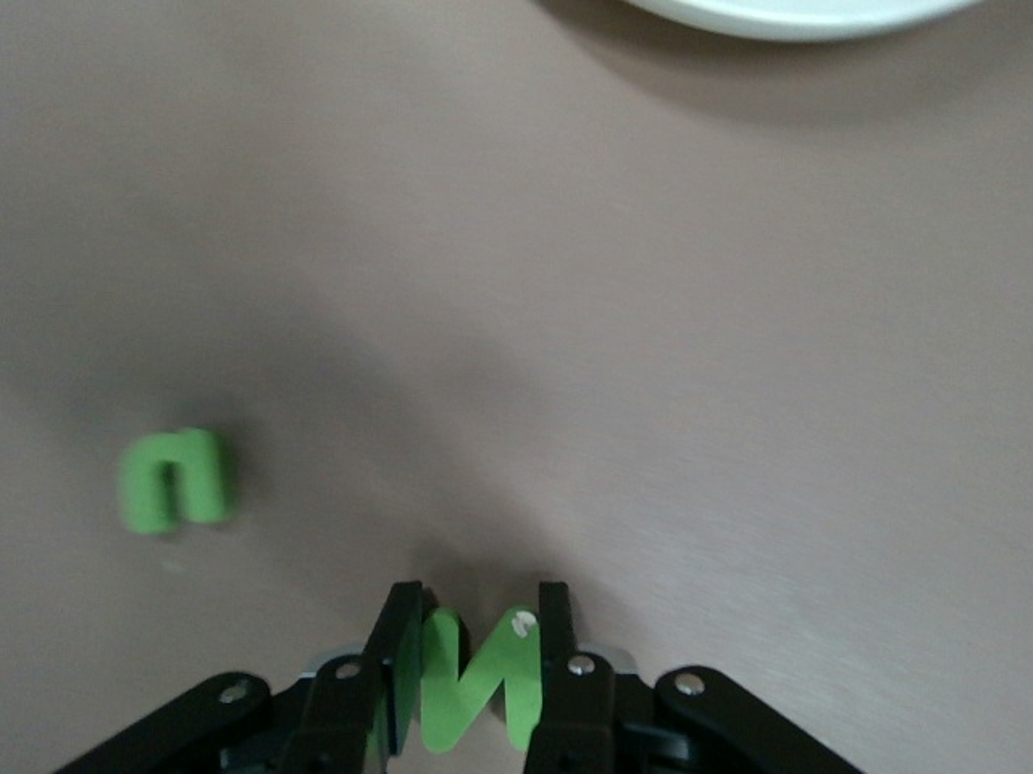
> Determine whether the green N-shaped letter located at (173, 476) is narrower than 1 cm.
no
> i need the depth for the green N-shaped letter located at (173, 476)
Round it.
about 16 cm
